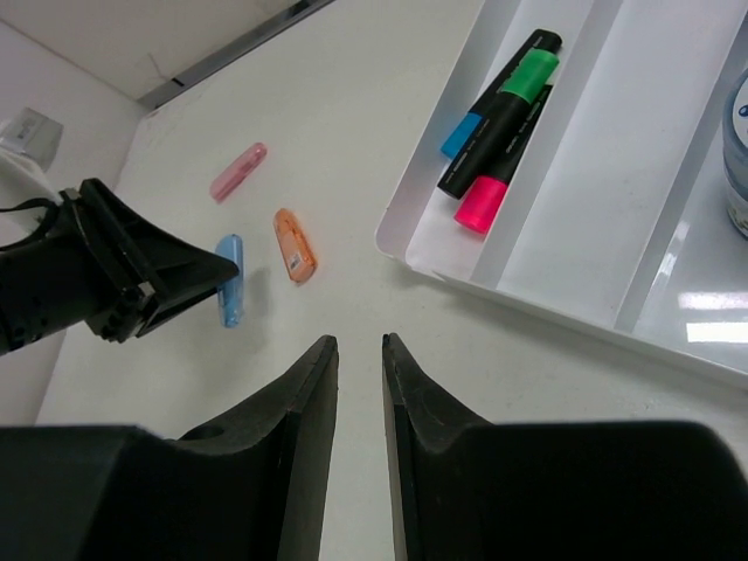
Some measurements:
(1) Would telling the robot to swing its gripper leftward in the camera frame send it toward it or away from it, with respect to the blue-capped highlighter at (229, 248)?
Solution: toward it
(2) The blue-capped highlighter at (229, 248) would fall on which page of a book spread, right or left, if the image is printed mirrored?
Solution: right
